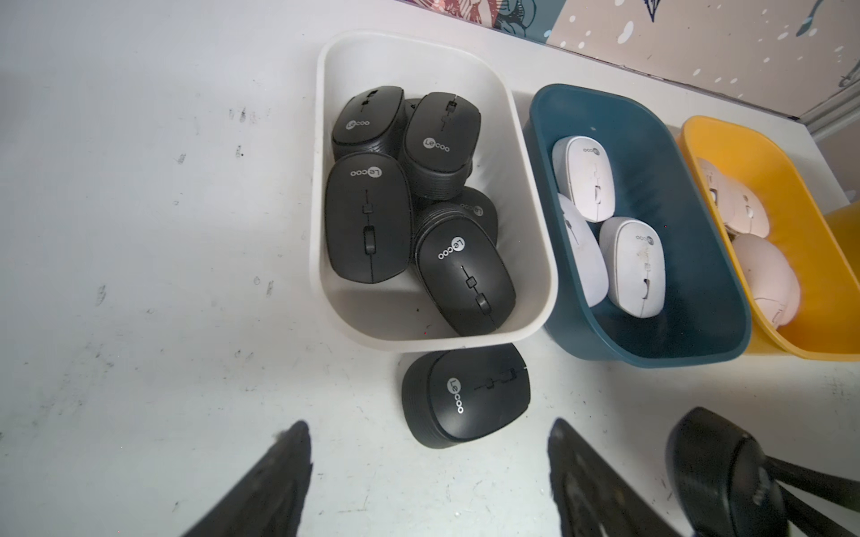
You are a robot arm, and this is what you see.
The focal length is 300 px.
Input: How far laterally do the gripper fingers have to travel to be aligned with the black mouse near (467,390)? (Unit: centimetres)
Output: 2.6 cm to the right, roughly.
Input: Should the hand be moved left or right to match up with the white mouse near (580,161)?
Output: Right, as far as I can tell.
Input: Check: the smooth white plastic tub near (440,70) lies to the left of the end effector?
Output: no
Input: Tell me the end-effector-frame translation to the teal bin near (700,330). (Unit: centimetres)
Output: The fingertips will meet the teal bin near (700,330) after a gripper-frame move of 23.6 cm to the right, 7.9 cm down and 14.5 cm forward.
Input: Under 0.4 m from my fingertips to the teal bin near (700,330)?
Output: yes
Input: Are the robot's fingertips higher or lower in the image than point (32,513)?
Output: In the image, the robot's fingertips appear higher than point (32,513).
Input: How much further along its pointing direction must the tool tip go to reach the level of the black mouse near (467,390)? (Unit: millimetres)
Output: 80 mm ahead.
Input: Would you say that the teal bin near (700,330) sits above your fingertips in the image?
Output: Yes.
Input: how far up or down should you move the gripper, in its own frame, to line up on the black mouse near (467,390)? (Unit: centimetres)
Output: In the tool frame, the vertical correction needed to align with the black mouse near (467,390) is 7.3 cm down.
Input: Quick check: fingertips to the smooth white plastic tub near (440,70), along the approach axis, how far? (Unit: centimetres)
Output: The smooth white plastic tub near (440,70) is 26.8 cm ahead.
